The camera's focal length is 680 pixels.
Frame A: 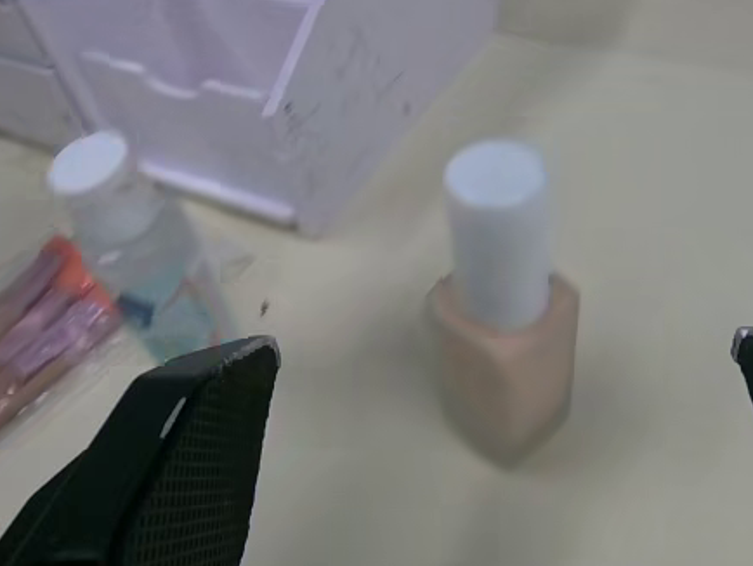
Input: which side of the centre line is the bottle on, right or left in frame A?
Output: left
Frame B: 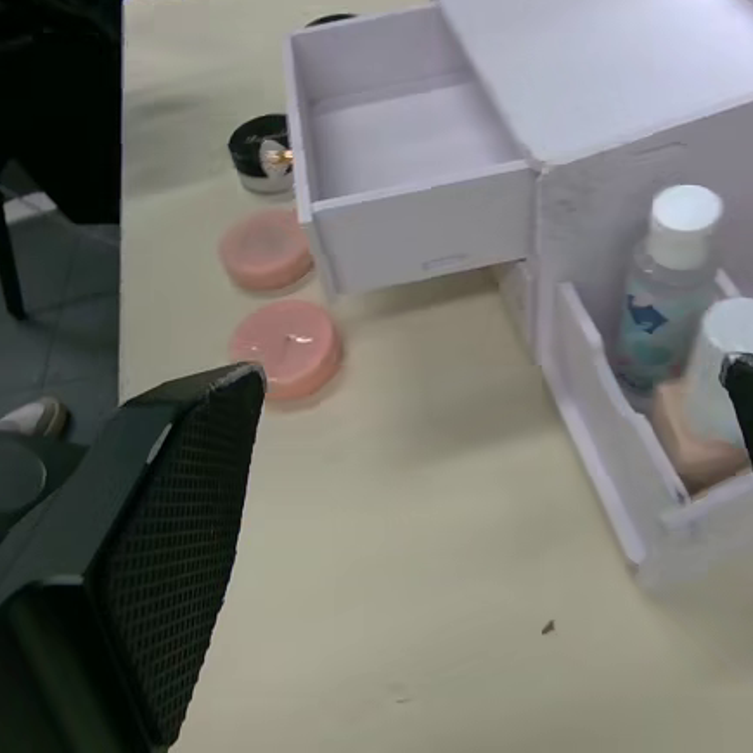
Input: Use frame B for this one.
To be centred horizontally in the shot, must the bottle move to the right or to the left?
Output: left
